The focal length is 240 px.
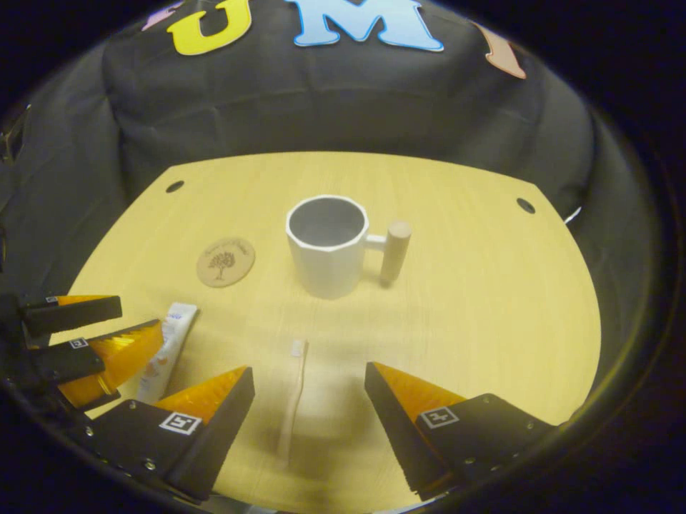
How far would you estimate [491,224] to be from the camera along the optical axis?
1.196 ft

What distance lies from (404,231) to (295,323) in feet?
0.542

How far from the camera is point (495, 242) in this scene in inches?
13.20

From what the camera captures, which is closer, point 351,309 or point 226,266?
point 351,309

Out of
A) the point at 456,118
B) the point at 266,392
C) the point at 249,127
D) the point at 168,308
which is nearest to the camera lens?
the point at 266,392

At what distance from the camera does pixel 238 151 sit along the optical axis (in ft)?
1.926

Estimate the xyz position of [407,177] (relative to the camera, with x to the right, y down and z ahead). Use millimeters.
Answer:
(148, -197, 465)

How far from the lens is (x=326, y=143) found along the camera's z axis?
561 millimetres

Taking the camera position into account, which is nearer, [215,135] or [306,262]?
[306,262]

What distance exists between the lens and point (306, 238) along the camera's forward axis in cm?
26.4

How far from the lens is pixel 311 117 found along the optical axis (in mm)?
497

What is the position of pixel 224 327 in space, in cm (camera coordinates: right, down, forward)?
(-14.3, 9.9, 24.1)

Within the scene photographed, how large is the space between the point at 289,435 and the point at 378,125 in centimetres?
70.0

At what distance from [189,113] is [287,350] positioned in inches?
31.07

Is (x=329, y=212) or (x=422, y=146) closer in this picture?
(x=329, y=212)

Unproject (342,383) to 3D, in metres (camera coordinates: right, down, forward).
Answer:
(0.005, 0.148, 0.204)

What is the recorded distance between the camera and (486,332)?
9.21 inches

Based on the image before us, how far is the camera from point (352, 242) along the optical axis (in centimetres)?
20.5

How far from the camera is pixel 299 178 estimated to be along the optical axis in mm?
458

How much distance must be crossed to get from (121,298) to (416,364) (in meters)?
0.462

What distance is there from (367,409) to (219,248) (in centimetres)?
32.9

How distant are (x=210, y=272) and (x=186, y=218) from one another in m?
0.187

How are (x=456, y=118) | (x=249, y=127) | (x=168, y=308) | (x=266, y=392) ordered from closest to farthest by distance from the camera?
(x=266, y=392)
(x=168, y=308)
(x=456, y=118)
(x=249, y=127)
